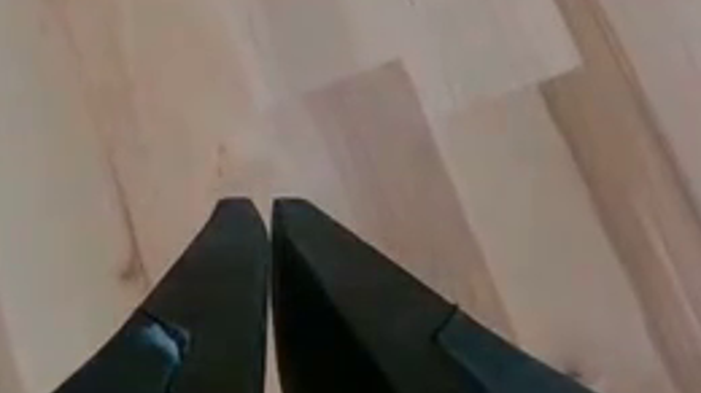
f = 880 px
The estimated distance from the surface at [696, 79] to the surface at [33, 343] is twenty centimetres.
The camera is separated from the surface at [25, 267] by twenty-five centimetres.
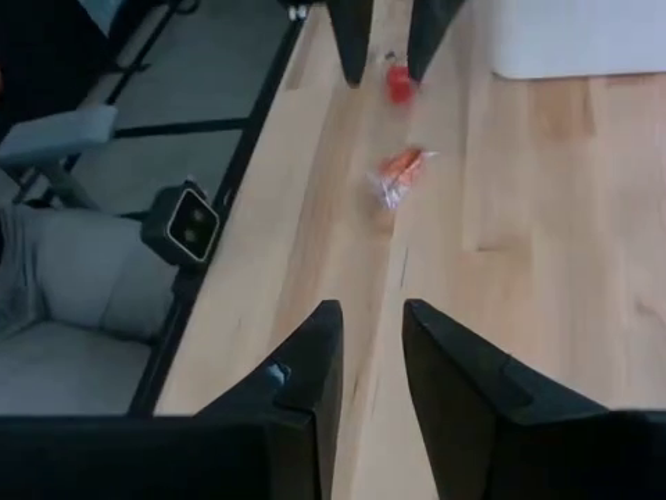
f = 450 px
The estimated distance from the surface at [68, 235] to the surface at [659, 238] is seventy-one centimetres.
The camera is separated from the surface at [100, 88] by two hundred fifty-one centimetres.
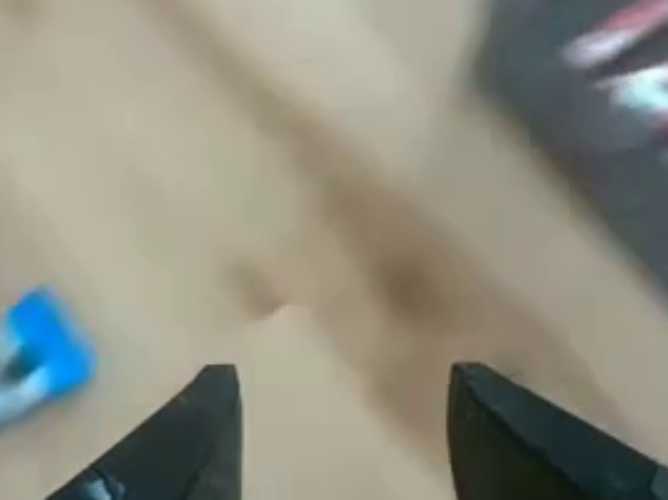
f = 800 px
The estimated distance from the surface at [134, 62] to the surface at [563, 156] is fifteen centimetres.
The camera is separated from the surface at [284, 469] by twenty-three centimetres.
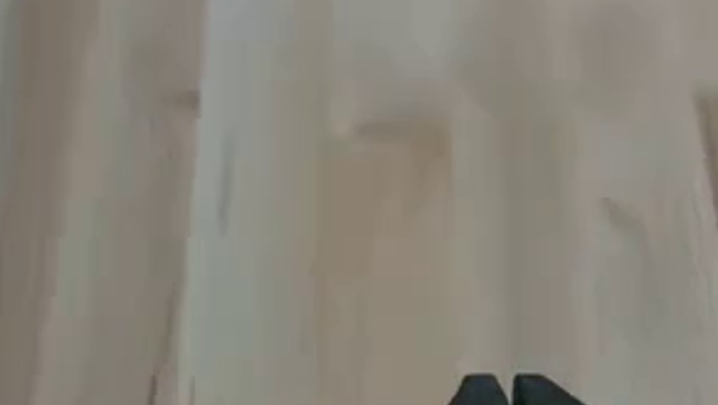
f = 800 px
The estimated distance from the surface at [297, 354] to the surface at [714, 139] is sixteen centimetres.
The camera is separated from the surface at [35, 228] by twenty-eight centimetres.
